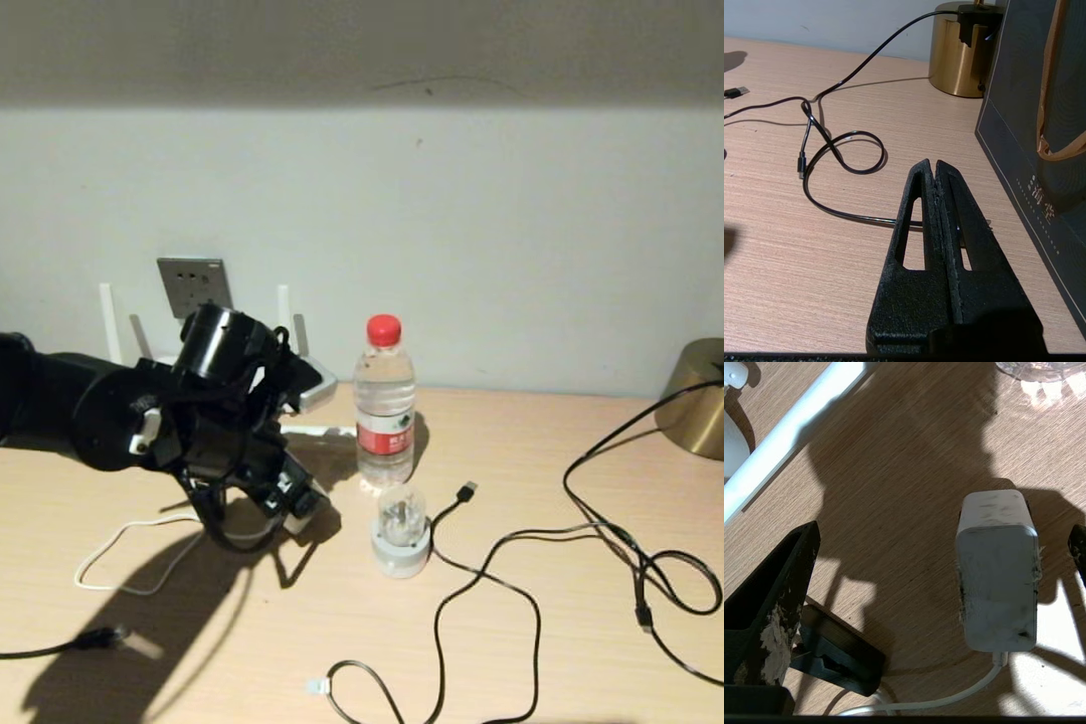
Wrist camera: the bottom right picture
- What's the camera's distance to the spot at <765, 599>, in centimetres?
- 9.2 centimetres
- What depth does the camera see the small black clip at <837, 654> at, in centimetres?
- 16.9 centimetres
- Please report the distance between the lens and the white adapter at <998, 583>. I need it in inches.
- 4.5 inches
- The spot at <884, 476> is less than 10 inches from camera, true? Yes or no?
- Yes
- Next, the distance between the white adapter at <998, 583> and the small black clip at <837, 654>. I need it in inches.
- 3.8 inches
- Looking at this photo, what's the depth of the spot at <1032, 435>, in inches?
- 6.1 inches
